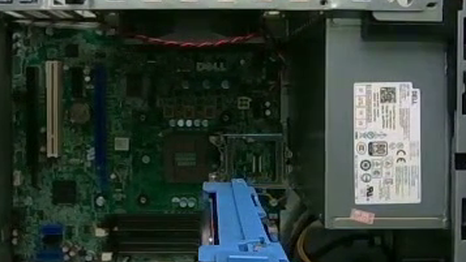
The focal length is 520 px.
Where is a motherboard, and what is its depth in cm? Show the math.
Pixel: (125, 121)
Edge pixels: (13, 158), (285, 158)
Size in pixels = 285 - 13 = 272 px
Actual size ~ 24.5 cm
Depth = focal length * actual size / size in pixels = 520 * 24.5 / 272 = 46.8 cm
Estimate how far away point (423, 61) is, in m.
0.325
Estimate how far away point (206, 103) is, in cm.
46.6
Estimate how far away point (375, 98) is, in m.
0.326
